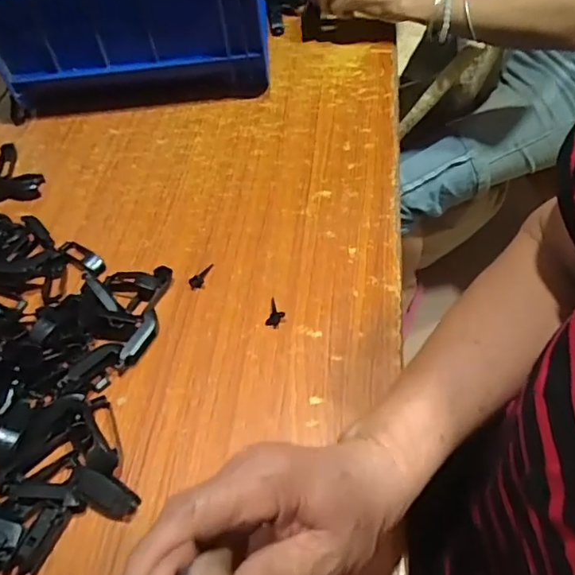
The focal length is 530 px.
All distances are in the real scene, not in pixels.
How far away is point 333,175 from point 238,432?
0.898ft

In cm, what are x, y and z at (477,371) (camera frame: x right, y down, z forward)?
(11.2, 5.0, 32.0)

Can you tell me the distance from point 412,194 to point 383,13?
24.4 centimetres

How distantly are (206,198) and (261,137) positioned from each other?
0.10 m

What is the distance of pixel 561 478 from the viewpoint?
0.24 metres

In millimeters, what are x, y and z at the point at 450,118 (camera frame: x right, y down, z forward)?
(243, -251, 783)

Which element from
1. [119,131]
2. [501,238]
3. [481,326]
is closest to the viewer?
[481,326]

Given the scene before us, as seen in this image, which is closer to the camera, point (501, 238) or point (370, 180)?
point (370, 180)

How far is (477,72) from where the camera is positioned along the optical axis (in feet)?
2.37

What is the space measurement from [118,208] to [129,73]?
0.17 metres

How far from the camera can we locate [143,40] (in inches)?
22.19

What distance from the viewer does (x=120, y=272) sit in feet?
1.56

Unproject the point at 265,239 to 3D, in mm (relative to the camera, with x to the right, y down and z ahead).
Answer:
(-21, -44, 490)

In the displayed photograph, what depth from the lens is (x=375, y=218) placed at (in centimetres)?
49.7

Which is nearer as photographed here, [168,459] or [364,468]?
[364,468]

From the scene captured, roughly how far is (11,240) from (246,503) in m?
0.39

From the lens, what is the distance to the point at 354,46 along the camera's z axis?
25.49 inches

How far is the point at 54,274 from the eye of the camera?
489mm

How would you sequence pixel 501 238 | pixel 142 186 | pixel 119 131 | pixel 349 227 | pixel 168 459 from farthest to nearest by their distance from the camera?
pixel 501 238
pixel 119 131
pixel 142 186
pixel 349 227
pixel 168 459

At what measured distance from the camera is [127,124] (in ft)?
2.00

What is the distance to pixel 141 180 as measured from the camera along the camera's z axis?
1.815 feet

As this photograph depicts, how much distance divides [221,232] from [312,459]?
0.941 ft

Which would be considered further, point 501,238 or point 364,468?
point 501,238
